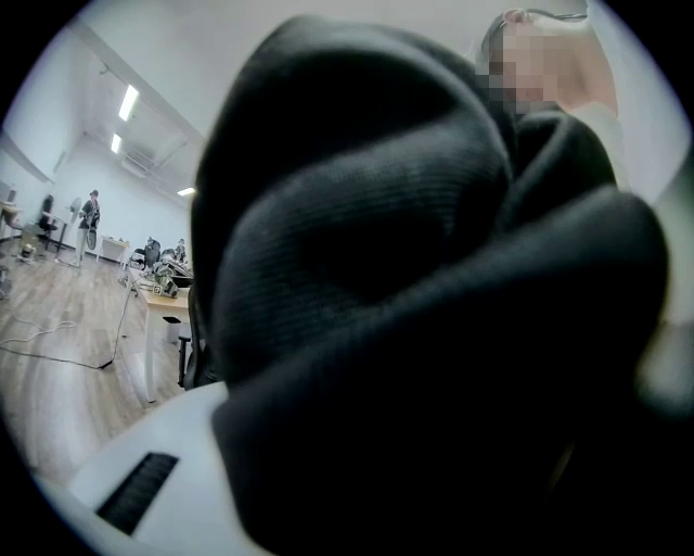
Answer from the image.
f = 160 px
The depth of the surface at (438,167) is 9cm.
